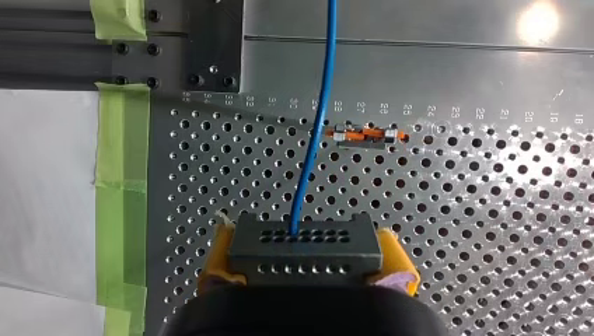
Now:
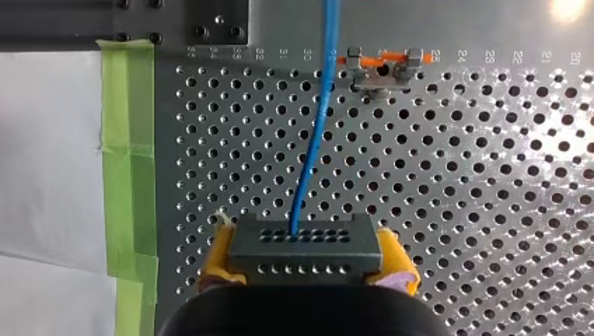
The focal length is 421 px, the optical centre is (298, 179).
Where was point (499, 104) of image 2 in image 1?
[463, 154]
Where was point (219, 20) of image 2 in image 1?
[213, 69]
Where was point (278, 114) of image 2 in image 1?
[265, 155]
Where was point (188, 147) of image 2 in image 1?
[179, 184]
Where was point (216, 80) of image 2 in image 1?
[208, 123]
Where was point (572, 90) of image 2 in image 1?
[526, 143]
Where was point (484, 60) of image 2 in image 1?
[450, 115]
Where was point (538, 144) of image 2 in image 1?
[498, 190]
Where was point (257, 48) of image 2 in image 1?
[247, 96]
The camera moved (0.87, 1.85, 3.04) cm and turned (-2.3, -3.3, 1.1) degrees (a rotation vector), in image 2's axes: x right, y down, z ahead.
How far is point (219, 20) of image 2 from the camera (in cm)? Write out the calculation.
Same point in image 1: (213, 69)
Lens distortion: small
With the camera's turn undone = (213, 69) rotated by (2.3, 3.3, -1.1) degrees = (235, 53)
Parallax in y = 53 − 20 = 33 px
Pixels from centre = 53 − 179 = -126 px
Depth = (focal length × move down − pixels from centre × move ahead) / parallax = (421 × 1.85 − (-126) × 3.04) / 33 = (778.85 − (-383.04)) / 33 = 1161.89 / 33 = 35.2 cm
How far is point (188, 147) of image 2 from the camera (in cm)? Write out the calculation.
Same point in image 1: (179, 184)
Lens distortion: small
With the camera's turn undone = (179, 184) rotated by (2.3, 3.3, -1.1) degrees = (205, 169)
Parallax in y = 169 − 147 = 22 px
Pixels from centre = 169 − 179 = -10 px
Depth = (focal length × move down − pixels from centre × move ahead) / parallax = (421 × 1.85 − (-10) × 3.04) / 22 = (778.85 − (-30.4)) / 22 = 809.25 / 22 = 36.8 cm
